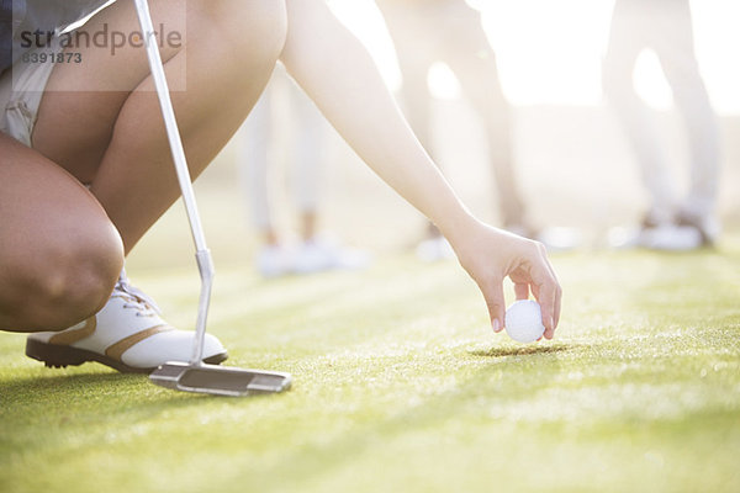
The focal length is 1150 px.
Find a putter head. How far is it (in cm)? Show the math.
Location: (218, 380)
Opposite edges: (149, 375), (290, 383)
Span in pixels = sqrt((290 - 149)^2 + (383 - 375)^2) = 141 px
Physical span: about 12.2 cm
Distance = focal length * physical span / span in pixels = 1150 * 12.2 / 141 = 99.5 cm
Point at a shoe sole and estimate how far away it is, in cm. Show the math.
Location: (83, 356)
Opposite edges: (26, 351), (218, 364)
Span in pixels = sqrt((218 - 26)^2 + (364 - 351)^2) = 192 px
Physical span: about 20.9 cm
Distance = focal length * physical span / span in pixels = 1150 * 20.9 / 192 = 125.2 cm
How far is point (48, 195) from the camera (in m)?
1.087
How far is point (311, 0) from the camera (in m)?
1.162
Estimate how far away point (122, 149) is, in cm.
122.4
